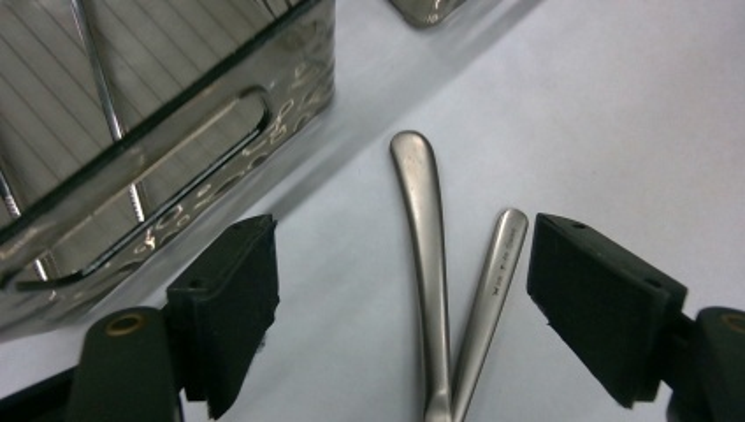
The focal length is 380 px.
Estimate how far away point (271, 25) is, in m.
0.09
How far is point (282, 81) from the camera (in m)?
0.11
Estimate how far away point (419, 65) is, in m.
0.17
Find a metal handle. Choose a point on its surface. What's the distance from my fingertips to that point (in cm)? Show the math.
Where the fingertips would meet: at (404, 236), depth: about 11.4 cm
Metal handle: at (510, 229), depth: about 16.6 cm
Forward = object depth - fingertip depth = 16.6 - 11.4 = 5.2 cm
Right of the fingertips: about 5.1 cm
Down from the fingertips: about 0.0 cm
Total distance = sqrt(forward^2 + right^2 + down^2) = sqrt(5.2^2 + 5.1^2 + 0.0^2) = 7.3 cm
